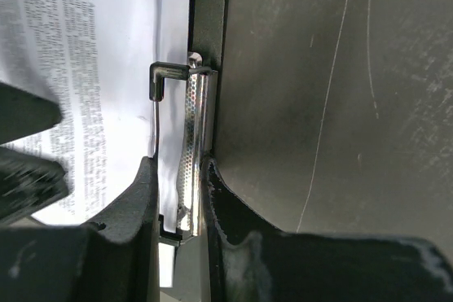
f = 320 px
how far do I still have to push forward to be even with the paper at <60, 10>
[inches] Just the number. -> 2.4
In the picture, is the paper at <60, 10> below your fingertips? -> no
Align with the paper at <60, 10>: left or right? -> left
